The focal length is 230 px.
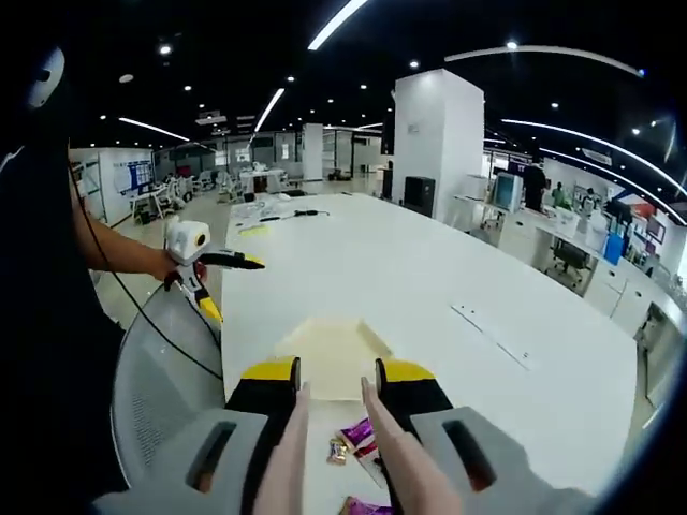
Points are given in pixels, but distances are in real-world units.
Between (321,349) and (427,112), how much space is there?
3.261 metres

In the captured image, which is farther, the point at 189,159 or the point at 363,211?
the point at 189,159

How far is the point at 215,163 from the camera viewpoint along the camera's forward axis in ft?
19.564

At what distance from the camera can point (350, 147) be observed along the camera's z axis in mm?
5779

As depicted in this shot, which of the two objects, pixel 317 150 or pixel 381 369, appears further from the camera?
pixel 317 150

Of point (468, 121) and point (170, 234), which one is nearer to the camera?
point (170, 234)

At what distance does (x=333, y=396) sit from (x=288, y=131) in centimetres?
695.3

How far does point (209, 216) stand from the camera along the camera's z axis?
4257mm

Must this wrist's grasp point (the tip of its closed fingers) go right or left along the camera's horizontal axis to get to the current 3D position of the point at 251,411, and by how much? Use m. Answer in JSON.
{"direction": "left", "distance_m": 0.042}

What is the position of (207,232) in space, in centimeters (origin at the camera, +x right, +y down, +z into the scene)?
(-24.1, -5.0, 36.0)

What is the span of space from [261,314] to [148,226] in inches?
222.56

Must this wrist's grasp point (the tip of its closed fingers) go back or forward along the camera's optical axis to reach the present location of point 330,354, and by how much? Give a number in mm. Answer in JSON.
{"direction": "forward", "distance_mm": 293}

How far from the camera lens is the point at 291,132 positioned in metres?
5.843

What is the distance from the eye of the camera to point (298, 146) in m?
6.070

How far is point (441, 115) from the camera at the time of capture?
2287 mm

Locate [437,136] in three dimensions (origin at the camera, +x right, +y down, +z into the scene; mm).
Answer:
(1280, -1621, 2472)

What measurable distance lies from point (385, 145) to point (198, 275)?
392.4 centimetres

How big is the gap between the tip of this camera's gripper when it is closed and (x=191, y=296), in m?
0.329

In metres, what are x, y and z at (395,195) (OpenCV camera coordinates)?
(0.888, -1.027, 3.466)

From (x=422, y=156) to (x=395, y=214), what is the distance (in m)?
1.961

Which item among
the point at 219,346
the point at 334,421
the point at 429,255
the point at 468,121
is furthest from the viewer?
the point at 468,121

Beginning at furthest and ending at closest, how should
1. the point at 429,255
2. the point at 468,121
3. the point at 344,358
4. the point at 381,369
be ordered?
the point at 468,121 → the point at 429,255 → the point at 344,358 → the point at 381,369

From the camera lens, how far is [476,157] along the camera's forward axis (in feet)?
8.898

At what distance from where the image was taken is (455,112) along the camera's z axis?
7.503 ft

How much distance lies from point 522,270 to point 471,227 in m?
2.477

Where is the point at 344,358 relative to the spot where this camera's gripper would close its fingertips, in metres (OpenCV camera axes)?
(-0.004, 0.136, 0.282)

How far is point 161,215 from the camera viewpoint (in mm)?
4312
